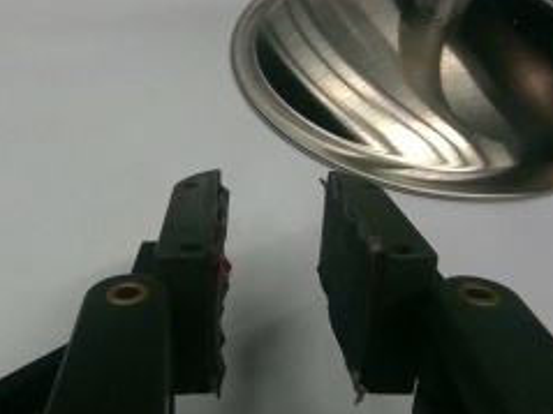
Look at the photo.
Input: How far back from the spot at 267,366 is the spot at 385,68 along the optical axis in m?
Output: 0.059
Input: How far back from the spot at 454,348 is the spot at 544,211 along the optical axis in m?
Output: 0.086
Input: How far back from the spot at 209,149 is the spot at 248,52 along the optical axis in m?
Output: 0.026
Input: Depth of the spot at 31,102 from the viewer in m?
Output: 0.166
Input: Estimate how far the spot at 544,211 lies from the spot at 454,348 in the physical scene. [m]
Output: 0.103
Input: Give an estimate of the distance between the spot at 209,149 and the spot at 267,366. [m]
Output: 0.071
Input: Distance of the spot at 385,68 relative to the spot at 31,102 in m?
Output: 0.122
